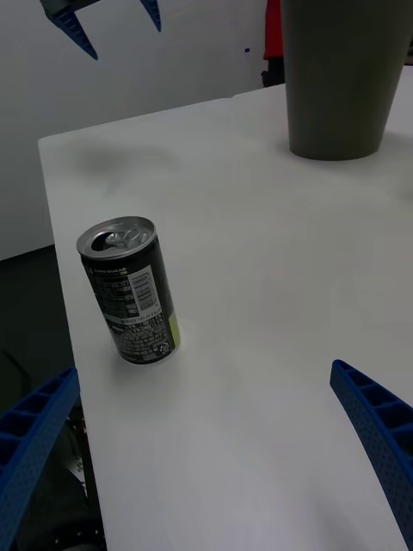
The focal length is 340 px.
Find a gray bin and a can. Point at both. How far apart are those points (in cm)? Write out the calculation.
Gray bin: pixel (344, 77), depth ≈ 47.5 cm
Can: pixel (130, 288), depth ≈ 21.4 cm
Gap across the image ≈ 38.2 cm
Depth gap = 47.5 - 21.4 = 26.1 cm
Distance = sqrt(gap across the image^2 + depth gap^2) = sqrt(38.2^2 + 26.1^2) = 46.3 cm
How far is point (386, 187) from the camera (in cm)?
46.0
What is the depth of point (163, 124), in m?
0.885
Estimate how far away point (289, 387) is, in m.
0.231
